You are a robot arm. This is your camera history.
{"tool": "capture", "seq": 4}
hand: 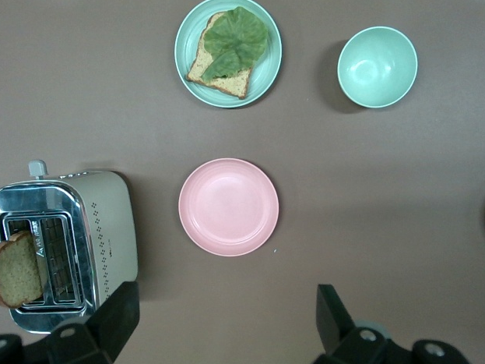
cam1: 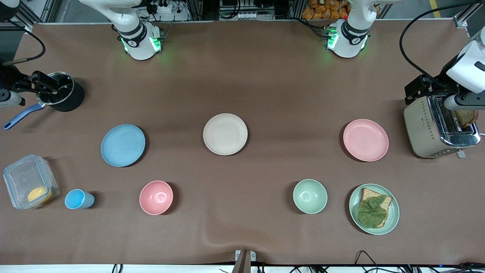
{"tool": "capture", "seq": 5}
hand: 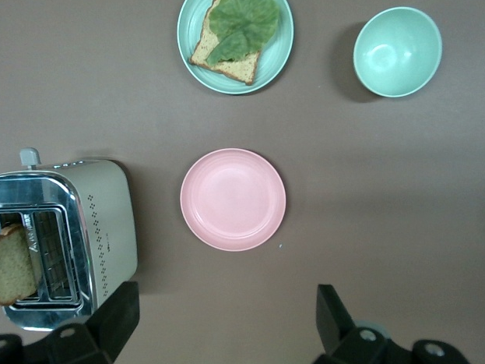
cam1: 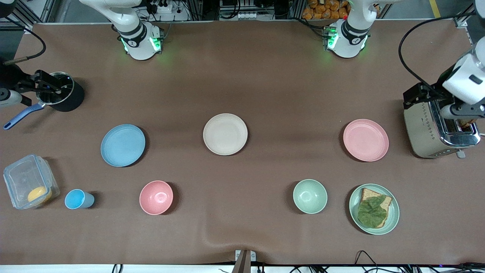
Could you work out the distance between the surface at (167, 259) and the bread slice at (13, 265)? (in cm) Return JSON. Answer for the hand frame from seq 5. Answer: {"estimate_cm": 25.8}
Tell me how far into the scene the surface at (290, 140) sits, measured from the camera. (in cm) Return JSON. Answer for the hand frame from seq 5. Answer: {"estimate_cm": 56.3}
